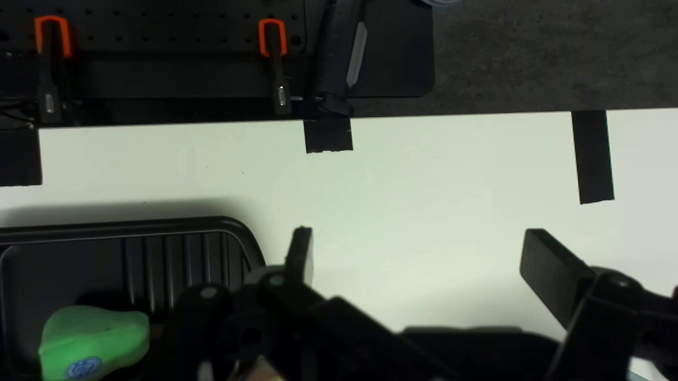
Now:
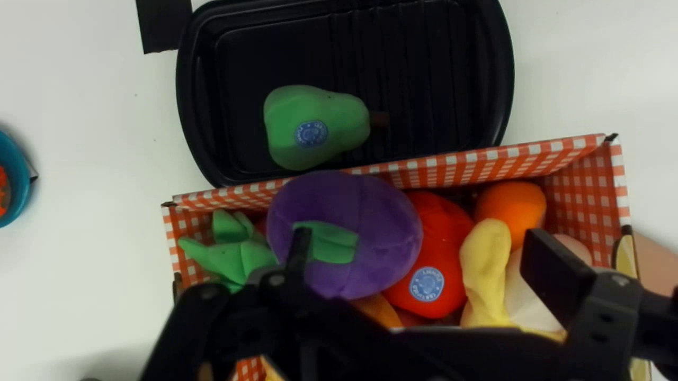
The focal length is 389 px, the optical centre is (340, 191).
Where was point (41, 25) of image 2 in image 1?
out of view
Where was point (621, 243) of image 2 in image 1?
out of view
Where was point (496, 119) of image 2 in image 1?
hidden
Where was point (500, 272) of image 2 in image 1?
out of view
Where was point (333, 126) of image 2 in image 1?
[108, 356]
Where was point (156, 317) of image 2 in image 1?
out of view
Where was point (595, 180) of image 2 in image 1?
out of view
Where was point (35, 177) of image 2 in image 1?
out of view
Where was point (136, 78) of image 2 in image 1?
out of view
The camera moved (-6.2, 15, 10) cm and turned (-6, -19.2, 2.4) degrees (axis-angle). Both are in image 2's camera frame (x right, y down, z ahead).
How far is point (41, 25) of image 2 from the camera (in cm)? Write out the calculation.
Same point in image 1: out of view, so can't triangulate
Depth by eye ≈ 34.7 cm
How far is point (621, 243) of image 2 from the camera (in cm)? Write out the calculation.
Same point in image 1: out of view, so can't triangulate
Depth by eye ≈ 19.5 cm
